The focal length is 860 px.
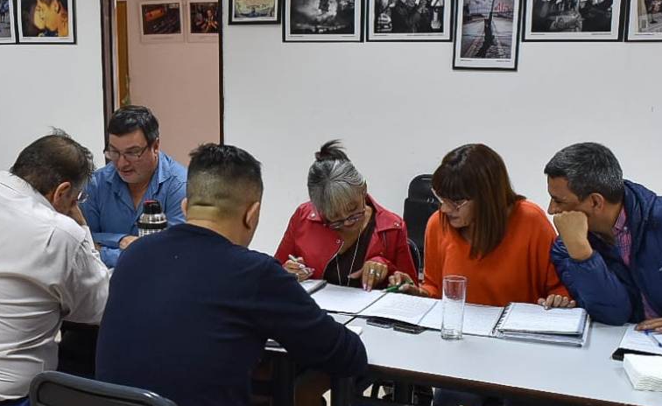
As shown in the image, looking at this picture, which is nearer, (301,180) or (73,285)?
(73,285)

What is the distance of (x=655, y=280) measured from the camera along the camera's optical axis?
8.66 feet

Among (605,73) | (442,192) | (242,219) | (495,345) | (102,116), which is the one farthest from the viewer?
(102,116)

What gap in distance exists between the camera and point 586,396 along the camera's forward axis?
2.03 meters

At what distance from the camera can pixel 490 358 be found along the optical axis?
2.27m

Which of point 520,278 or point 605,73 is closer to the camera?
point 520,278

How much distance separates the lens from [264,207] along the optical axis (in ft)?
17.4

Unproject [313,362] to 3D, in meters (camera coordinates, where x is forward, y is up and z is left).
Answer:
(2.00, -0.37, 0.04)

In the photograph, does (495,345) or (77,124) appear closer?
(495,345)

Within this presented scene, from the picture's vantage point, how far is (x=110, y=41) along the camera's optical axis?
5.53m

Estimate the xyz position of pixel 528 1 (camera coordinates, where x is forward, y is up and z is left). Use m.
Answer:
(4.51, 1.01, -0.98)

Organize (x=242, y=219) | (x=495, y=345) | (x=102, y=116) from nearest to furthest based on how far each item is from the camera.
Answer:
(x=242, y=219)
(x=495, y=345)
(x=102, y=116)

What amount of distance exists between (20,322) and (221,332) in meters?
0.76

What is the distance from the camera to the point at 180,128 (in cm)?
691

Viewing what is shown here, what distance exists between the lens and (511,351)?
2.34 m

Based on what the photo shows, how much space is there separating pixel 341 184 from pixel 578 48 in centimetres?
209

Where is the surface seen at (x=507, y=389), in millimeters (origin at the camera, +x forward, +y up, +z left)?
(2065, -438, -410)

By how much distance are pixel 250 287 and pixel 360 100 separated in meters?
3.23

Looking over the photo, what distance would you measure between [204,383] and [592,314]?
1332 mm

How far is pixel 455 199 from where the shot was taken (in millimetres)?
2803

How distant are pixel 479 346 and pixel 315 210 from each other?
35.4 inches

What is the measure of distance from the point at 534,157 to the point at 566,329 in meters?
2.30

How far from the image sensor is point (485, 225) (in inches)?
112
